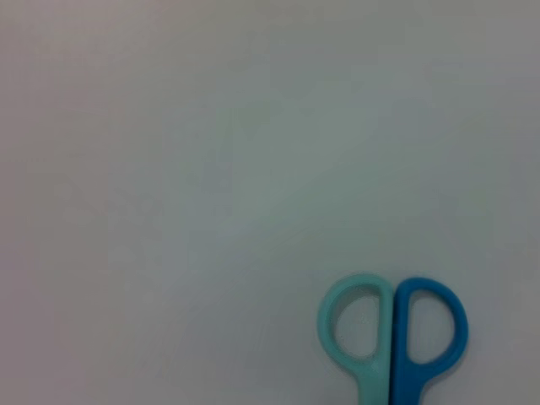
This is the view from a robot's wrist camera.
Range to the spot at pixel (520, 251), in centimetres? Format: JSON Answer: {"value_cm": 19.3}
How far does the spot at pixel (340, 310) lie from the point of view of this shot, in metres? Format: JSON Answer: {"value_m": 0.191}
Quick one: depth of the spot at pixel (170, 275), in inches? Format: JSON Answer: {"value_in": 7.7}
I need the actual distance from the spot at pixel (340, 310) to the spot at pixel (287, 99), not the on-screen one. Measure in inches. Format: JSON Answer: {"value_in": 3.3}
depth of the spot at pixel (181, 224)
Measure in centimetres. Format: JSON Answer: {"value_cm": 19.6}
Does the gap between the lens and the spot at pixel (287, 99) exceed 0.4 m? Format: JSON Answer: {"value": false}
